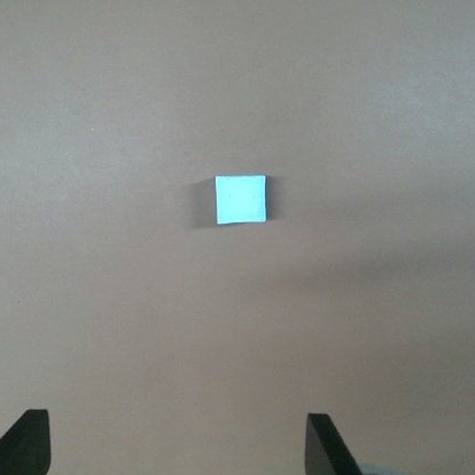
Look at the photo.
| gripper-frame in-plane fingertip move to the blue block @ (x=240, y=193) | 5.4 cm to the right, then 13.0 cm up. |
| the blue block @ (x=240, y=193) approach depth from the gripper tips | 40.2 cm. |
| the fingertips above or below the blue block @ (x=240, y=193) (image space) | Below. |
